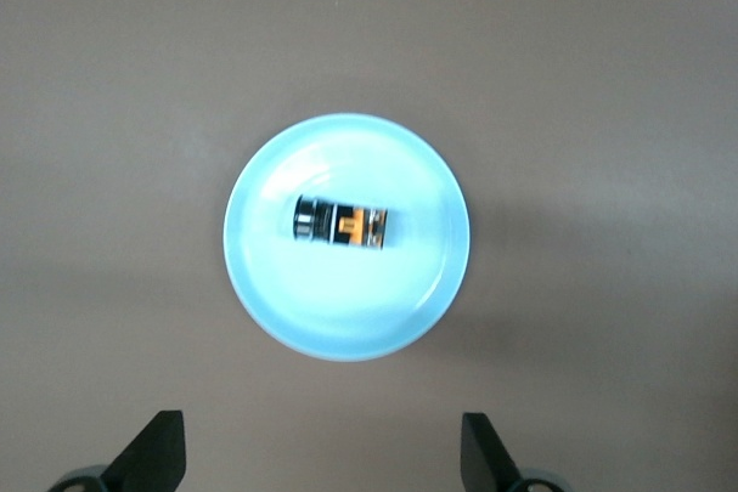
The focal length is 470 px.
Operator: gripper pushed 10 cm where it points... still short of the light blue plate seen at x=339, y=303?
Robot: yes
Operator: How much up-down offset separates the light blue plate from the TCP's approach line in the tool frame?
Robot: up: 1.0 cm
